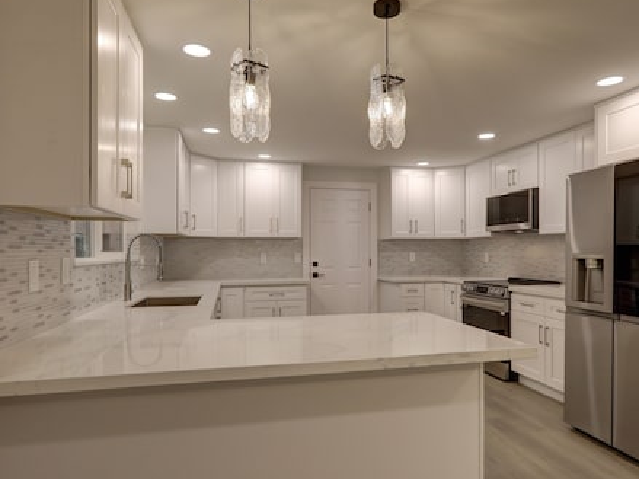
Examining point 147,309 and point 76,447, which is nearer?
point 76,447

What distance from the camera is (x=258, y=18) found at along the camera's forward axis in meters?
1.96

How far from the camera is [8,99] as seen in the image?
132cm

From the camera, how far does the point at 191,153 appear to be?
4664 mm

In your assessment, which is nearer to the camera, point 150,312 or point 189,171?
point 150,312

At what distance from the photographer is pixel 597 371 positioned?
267 centimetres

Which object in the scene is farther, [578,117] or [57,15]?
[578,117]

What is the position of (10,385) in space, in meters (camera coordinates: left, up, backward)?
(0.74, -0.35, -1.06)

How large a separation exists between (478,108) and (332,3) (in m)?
1.75

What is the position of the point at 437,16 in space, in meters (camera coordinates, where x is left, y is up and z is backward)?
(-0.53, 1.00, -1.90)

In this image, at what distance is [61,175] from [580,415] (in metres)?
3.26

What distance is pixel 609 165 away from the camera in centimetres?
262

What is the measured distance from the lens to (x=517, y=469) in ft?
7.86

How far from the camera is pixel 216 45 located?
224 centimetres

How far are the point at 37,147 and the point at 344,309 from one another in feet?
14.8

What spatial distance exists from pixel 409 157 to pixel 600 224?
2.52 m

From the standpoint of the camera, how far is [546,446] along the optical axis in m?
2.68

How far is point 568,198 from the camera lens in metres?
2.99

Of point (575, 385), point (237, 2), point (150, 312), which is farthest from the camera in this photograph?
point (575, 385)

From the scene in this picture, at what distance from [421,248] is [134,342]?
15.6 ft

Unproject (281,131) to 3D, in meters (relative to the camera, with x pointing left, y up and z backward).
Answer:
(0.33, 0.96, -3.83)

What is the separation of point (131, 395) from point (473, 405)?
1116 mm

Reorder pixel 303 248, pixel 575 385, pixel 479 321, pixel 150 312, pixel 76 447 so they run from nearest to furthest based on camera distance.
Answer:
1. pixel 76 447
2. pixel 150 312
3. pixel 575 385
4. pixel 479 321
5. pixel 303 248
